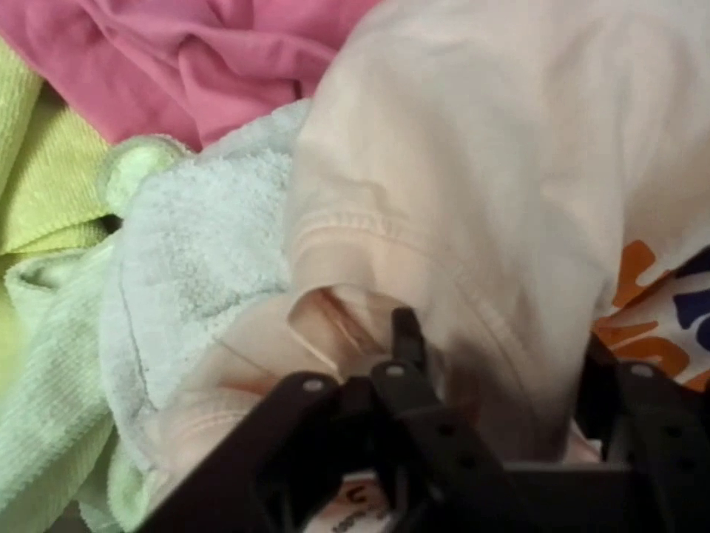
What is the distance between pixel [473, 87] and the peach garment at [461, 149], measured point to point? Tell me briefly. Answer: Best guess: 0.7 in.
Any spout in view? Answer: No.
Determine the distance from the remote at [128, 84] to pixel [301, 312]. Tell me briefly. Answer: I can't answer that: there isn't a remote in the photo.
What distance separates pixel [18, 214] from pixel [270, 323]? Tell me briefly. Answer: About 5.5 in.
